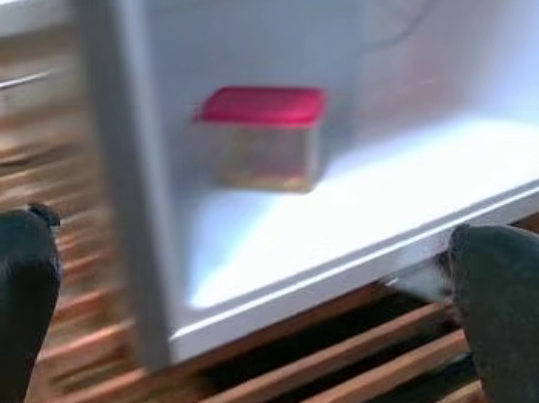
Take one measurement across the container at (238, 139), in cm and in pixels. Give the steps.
True span ≈ 9.9 cm
Opposite edges: (195, 139), (318, 139)
Apparent span = 318 - 195 = 123 px
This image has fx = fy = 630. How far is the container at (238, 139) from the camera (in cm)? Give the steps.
Distance = focal length · true span / apparent span = 630 · 9.9 / 123 = 50.7 cm
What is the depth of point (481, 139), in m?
0.553
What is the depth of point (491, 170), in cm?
50.7
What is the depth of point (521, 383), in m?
0.081
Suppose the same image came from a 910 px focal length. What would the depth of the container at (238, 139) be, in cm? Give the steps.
Distance = focal length · true span / apparent span = 910 · 9.9 / 123 = 73.2 cm
